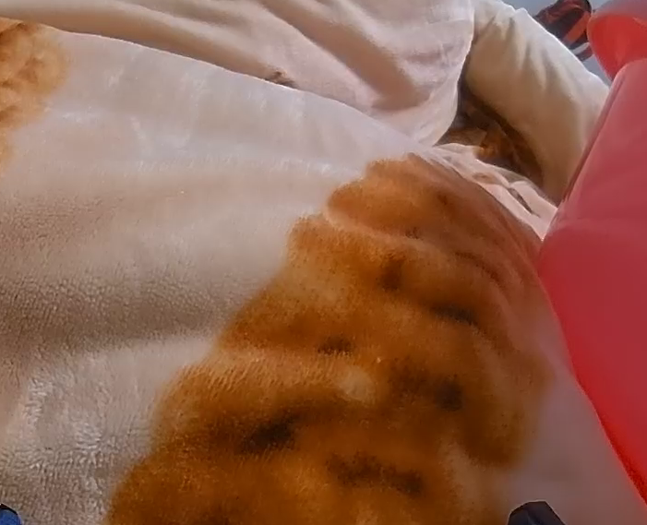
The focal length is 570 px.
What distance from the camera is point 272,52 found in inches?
11.48

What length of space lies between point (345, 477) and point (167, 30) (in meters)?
0.238

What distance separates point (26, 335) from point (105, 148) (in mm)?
51

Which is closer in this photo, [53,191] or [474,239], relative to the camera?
[53,191]

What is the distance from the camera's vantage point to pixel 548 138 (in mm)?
507

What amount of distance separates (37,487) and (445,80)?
0.403 metres

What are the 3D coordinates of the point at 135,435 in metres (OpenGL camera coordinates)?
(-0.034, -0.031, -0.095)

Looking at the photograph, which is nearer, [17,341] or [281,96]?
[17,341]

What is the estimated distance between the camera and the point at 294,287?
122 millimetres

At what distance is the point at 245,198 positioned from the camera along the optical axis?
134 mm

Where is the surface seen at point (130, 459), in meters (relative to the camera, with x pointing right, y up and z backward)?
(-0.034, -0.034, -0.092)

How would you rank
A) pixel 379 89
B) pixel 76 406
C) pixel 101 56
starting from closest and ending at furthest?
pixel 76 406
pixel 101 56
pixel 379 89

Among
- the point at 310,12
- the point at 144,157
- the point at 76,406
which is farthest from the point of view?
the point at 310,12

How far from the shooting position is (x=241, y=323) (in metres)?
0.113

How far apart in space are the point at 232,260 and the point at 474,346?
0.060 metres

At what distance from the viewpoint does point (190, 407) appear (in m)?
0.101

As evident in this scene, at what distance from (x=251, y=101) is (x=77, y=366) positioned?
4.24 inches

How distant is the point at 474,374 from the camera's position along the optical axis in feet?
0.414

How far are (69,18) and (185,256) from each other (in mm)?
202

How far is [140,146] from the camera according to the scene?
0.435 feet

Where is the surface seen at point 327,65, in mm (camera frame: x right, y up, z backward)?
(4, 117, -324)

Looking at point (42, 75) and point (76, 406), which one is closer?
point (76, 406)

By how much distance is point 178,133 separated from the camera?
5.79 inches
